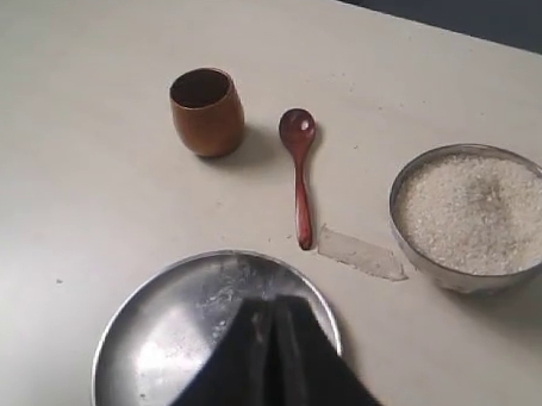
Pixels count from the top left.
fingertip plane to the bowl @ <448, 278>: 0.294 m
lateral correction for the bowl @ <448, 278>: right
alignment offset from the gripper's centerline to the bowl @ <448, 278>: 0.135 m right; 0.156 m down
